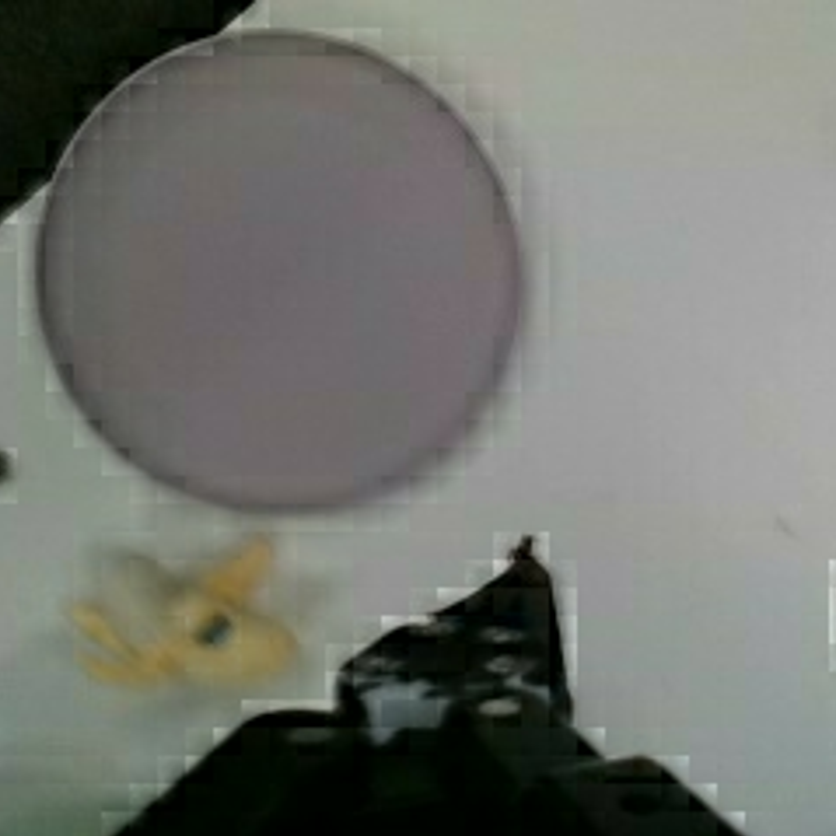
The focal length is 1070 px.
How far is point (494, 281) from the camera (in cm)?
53.3
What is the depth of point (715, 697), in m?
0.53
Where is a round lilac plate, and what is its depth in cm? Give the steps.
Pixel: (278, 264)
Endpoints: (36, 269), (519, 269)
Apparent size = 519 - 36 = 483 px
Physical size ≈ 23.4 cm
Distance from the camera = focal length × physical size / apparent size = 1070 × 23.4 / 483 = 51.8 cm
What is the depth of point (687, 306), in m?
0.54
